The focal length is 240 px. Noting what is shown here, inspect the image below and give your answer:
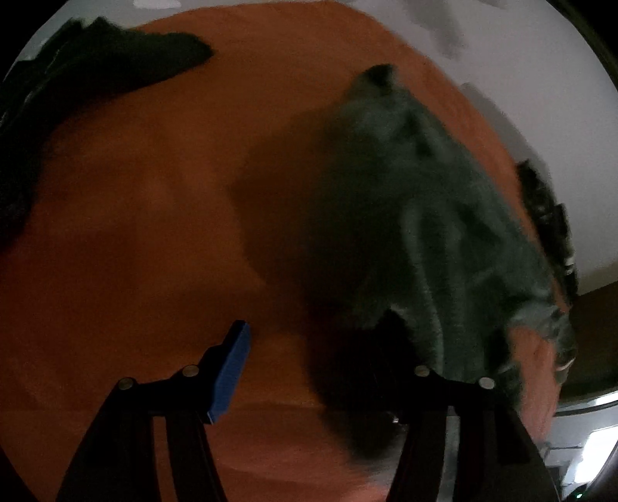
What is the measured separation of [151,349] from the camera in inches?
4.74

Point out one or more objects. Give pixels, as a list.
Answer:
- grey-green garment [444, 232]
- whole counter [155, 232]

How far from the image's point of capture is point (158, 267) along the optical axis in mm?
138

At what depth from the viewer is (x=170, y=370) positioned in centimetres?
12.0

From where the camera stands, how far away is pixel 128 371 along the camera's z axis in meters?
0.110

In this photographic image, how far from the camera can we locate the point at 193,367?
0.079 m

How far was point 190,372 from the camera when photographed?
7.7cm

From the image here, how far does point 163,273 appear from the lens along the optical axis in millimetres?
138

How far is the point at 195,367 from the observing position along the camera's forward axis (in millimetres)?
79

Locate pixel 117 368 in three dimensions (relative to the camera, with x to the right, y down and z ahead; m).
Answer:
(-0.127, 0.071, 0.108)
